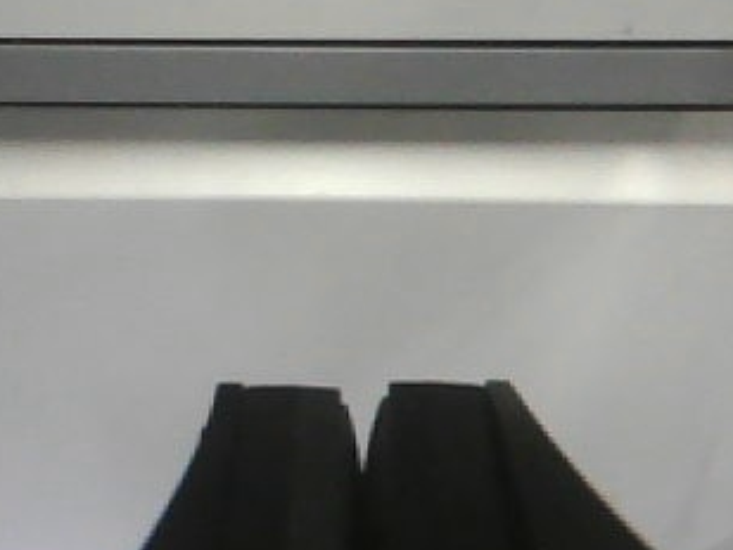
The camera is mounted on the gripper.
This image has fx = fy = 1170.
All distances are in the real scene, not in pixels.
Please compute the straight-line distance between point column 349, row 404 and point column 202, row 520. Approximately 23.6 centimetres
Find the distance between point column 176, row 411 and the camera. Approximately 34.9 centimetres
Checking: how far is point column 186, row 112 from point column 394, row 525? Approximately 23.1 centimetres
